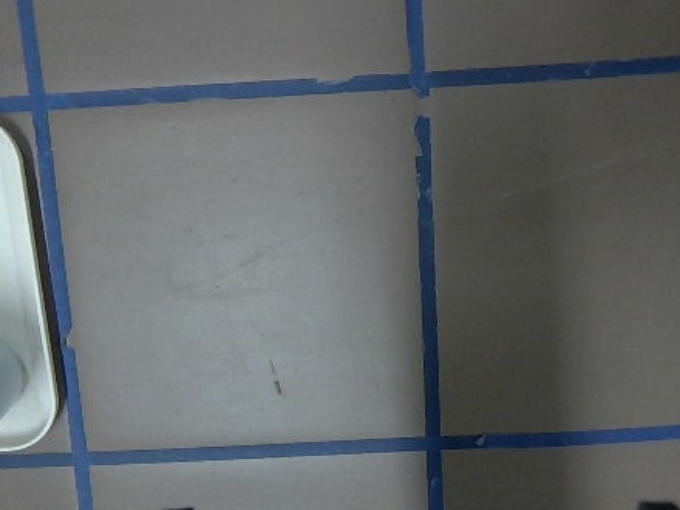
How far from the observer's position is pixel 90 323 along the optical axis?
0.481 m

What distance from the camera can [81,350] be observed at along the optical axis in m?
0.484

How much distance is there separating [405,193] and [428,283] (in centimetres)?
6.1

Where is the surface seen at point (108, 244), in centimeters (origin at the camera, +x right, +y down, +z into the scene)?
(-15.1, -0.7, 47.1)

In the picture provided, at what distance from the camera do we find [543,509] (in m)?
0.491

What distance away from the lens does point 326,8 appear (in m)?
0.441

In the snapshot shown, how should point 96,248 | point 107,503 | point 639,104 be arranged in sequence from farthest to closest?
point 107,503 → point 96,248 → point 639,104

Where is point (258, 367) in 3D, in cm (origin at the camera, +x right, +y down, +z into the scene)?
(-5.4, 7.5, 48.2)

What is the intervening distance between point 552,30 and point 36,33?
0.320 meters

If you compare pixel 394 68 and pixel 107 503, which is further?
pixel 107 503

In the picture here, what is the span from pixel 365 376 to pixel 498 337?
0.303 ft

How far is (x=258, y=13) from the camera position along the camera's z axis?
1.453 ft

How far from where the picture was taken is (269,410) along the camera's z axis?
48.6cm

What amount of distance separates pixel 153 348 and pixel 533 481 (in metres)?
0.275

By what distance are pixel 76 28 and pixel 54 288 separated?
16.7cm

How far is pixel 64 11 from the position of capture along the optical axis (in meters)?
0.448

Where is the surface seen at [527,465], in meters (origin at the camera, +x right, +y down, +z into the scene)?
(0.129, 0.145, 0.486)

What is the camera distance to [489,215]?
0.458 meters

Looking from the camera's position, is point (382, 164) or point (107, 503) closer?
point (382, 164)

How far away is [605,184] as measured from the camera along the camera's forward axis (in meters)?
0.452

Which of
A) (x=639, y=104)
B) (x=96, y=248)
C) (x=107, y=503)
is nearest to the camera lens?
(x=639, y=104)

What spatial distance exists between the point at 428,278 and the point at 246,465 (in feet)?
0.593

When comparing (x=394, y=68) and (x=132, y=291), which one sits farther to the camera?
(x=132, y=291)
